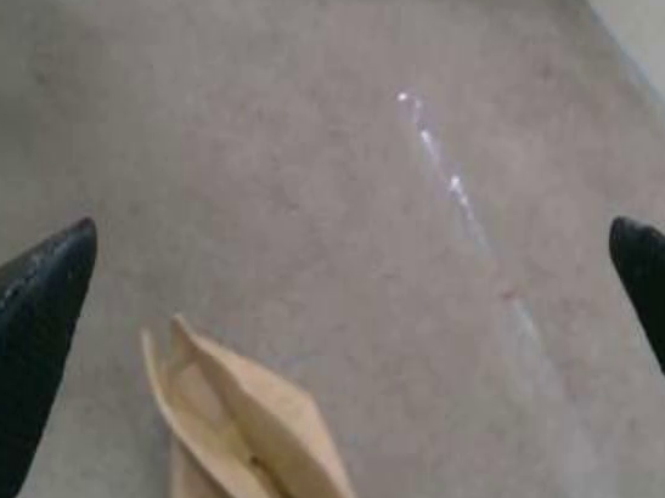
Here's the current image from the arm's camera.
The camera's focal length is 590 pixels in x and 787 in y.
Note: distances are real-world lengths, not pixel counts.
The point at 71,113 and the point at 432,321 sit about 29.6cm from each other.
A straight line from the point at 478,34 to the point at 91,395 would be 55.2cm long.
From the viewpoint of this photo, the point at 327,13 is 62.2cm away.
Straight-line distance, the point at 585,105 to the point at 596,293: 23.4cm.
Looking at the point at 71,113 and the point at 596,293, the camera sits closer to the point at 71,113.
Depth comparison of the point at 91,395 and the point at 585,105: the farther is the point at 585,105.
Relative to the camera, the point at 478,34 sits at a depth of 71.3cm.
